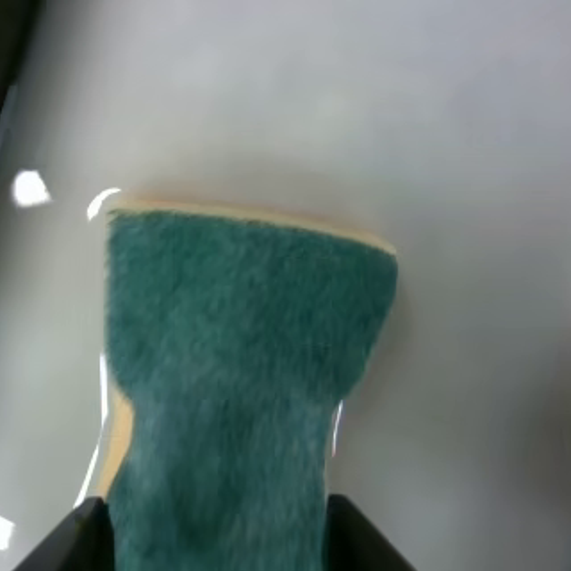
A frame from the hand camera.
the green sponge near (250, 293) depth along approach from the jaw tips = 3.0 cm
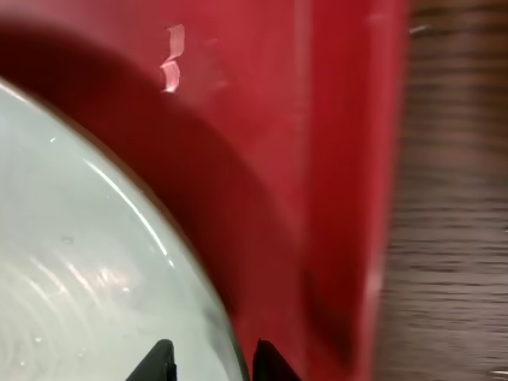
the red tray near (256, 146) depth along approach from the jaw tips = 1.8 cm
